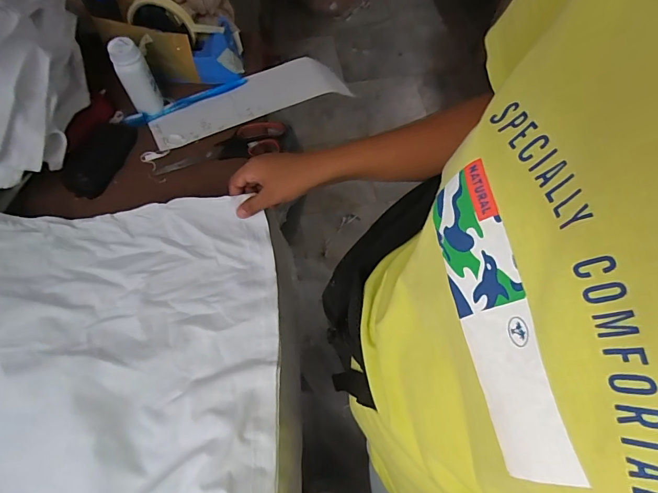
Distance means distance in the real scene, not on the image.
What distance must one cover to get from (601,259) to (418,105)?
1.651 m

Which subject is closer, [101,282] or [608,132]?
[608,132]

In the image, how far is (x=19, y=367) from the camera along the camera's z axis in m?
0.403

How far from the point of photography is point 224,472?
0.382 metres

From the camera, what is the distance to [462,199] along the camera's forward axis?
0.217 metres

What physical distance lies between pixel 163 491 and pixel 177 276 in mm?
217

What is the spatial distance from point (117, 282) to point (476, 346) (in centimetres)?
41.0

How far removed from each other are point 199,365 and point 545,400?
356mm

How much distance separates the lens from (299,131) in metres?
1.579

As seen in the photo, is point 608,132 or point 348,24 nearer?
point 608,132

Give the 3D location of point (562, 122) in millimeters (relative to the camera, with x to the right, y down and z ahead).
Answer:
(110, -58, 189)

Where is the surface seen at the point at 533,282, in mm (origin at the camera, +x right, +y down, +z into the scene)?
(92, 16, 181)

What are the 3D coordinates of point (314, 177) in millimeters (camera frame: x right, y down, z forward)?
(-16, -76, 443)

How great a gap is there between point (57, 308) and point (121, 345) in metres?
0.080

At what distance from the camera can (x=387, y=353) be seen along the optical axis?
312 millimetres

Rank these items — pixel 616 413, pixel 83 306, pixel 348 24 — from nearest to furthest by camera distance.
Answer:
pixel 616 413
pixel 83 306
pixel 348 24

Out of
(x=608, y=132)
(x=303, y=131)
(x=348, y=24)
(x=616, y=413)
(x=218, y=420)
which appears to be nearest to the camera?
(x=616, y=413)

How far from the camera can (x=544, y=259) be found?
0.586 feet

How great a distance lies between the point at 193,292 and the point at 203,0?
541mm

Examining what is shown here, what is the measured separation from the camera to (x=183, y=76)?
0.587 meters

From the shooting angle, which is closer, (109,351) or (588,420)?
(588,420)

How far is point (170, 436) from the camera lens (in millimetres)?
404

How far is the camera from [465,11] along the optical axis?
183.5cm
